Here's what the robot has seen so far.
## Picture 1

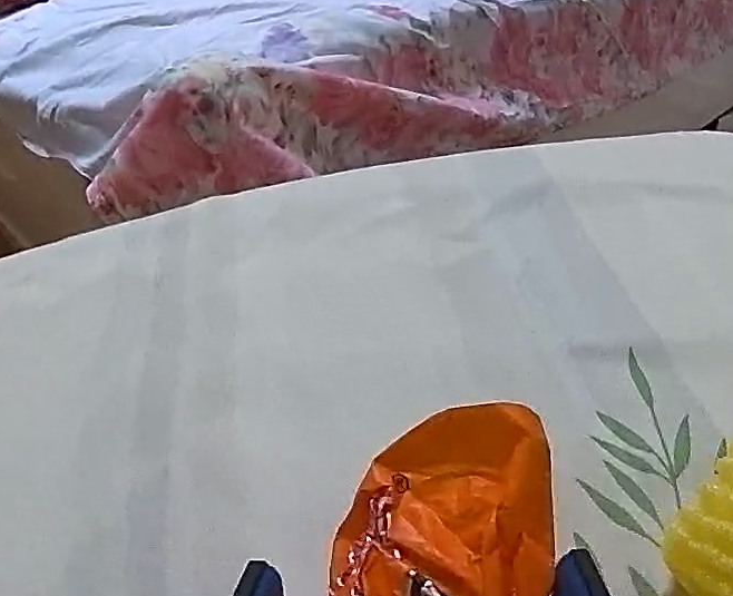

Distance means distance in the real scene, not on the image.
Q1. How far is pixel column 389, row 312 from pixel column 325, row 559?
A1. around 0.096m

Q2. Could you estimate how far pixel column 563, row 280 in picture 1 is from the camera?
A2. around 0.239m

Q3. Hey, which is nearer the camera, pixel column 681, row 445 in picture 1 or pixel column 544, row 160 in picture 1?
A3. pixel column 681, row 445 in picture 1

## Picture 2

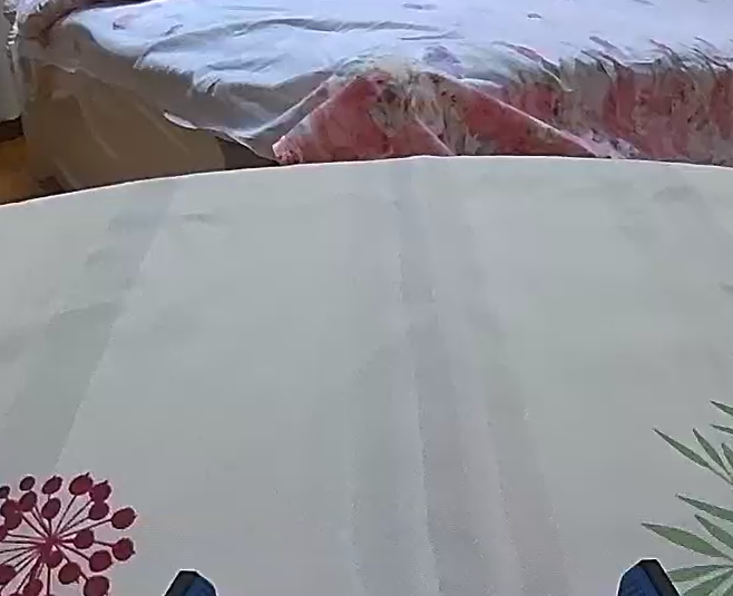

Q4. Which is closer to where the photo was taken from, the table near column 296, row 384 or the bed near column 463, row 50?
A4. the table

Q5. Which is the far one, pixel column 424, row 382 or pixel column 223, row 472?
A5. pixel column 424, row 382

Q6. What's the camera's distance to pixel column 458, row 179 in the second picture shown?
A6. around 0.362m

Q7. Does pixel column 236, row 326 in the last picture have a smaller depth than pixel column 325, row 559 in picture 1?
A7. no

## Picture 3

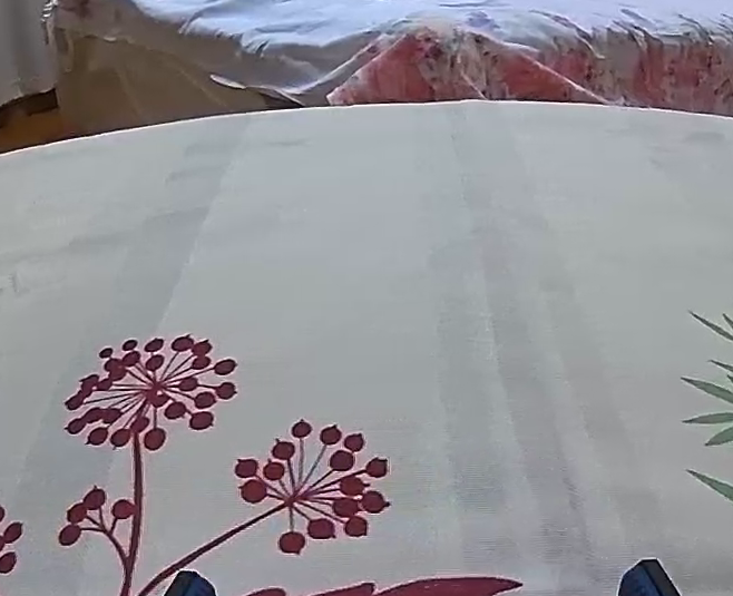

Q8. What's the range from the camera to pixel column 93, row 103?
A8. around 1.805m

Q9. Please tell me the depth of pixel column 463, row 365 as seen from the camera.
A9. around 0.213m

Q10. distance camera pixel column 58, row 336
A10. around 0.236m

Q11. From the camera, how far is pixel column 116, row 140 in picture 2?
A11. around 1.222m

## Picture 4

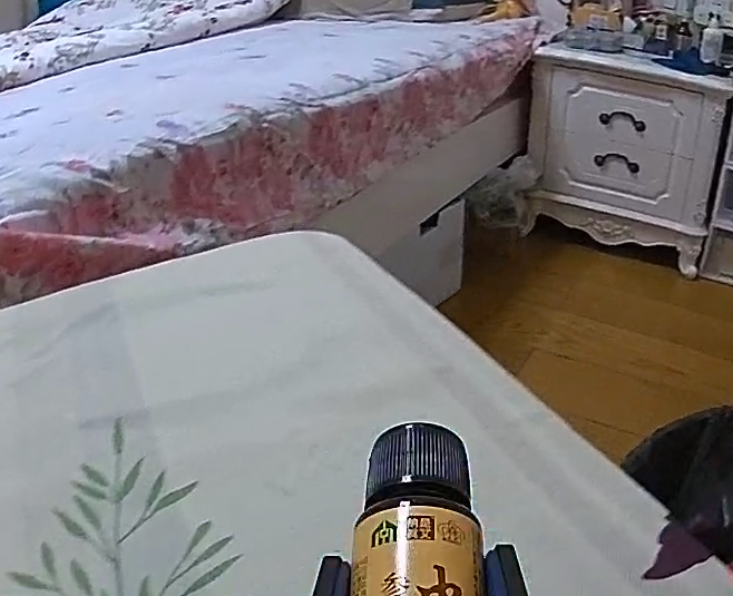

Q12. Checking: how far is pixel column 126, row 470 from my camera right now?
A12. around 0.254m

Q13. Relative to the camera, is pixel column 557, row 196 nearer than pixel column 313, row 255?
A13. no

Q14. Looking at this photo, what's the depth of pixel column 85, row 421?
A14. around 0.281m

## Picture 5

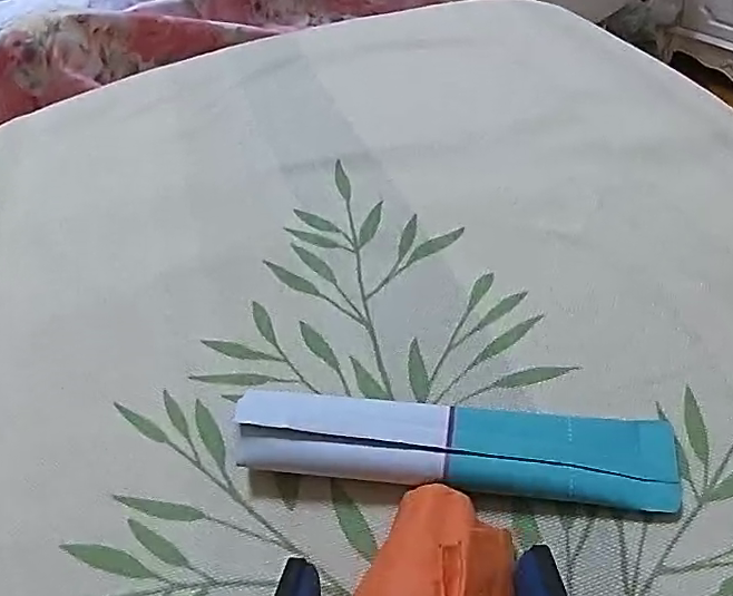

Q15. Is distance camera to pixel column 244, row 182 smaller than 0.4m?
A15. yes

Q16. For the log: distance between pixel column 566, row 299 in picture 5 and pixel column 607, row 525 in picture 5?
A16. around 0.067m

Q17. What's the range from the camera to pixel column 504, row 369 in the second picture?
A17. around 0.231m

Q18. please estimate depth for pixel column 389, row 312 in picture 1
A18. around 0.235m

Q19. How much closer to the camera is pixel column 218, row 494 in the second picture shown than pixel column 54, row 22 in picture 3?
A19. 1.604m

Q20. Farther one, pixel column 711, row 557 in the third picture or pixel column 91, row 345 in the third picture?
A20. pixel column 91, row 345 in the third picture

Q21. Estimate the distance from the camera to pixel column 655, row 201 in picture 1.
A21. around 0.276m

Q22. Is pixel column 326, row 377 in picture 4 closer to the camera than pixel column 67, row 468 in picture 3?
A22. no

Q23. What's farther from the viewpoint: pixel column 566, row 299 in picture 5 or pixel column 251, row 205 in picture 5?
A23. pixel column 251, row 205 in picture 5

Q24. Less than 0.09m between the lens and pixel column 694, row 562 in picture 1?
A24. no

